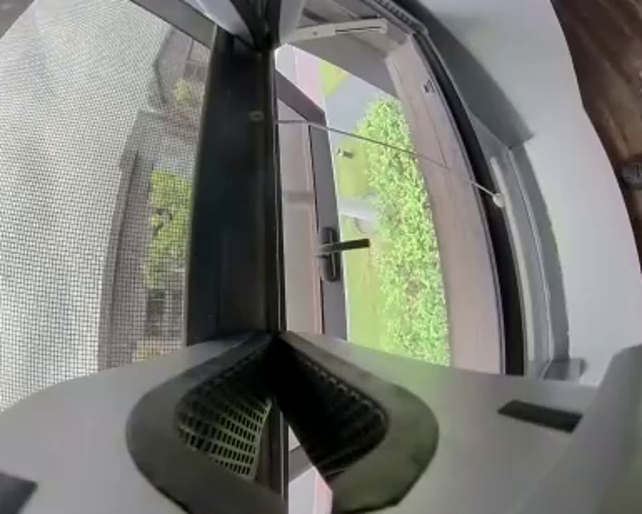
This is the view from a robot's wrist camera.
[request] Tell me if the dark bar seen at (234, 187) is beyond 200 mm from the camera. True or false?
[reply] false
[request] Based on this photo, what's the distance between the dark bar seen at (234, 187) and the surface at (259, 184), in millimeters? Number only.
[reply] 12
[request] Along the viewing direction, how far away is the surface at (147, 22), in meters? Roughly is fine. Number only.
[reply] 0.24
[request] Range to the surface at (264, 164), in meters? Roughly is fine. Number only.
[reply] 0.12
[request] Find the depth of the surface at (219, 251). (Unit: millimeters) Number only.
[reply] 106
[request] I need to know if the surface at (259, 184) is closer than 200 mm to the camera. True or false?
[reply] true
